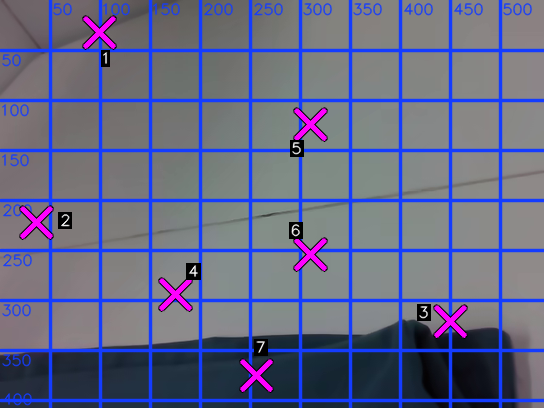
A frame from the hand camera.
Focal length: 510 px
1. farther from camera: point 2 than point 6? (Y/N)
Y.
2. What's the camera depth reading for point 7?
Approx. 0.313 metres.
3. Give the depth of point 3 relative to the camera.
Approx. 0.285 metres.
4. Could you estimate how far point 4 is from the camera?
Approx. 0.398 metres.
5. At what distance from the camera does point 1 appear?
Approx. 1.050 metres.
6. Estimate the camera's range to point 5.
Approx. 0.483 metres.
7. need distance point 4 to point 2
Approx. 0.273 metres.
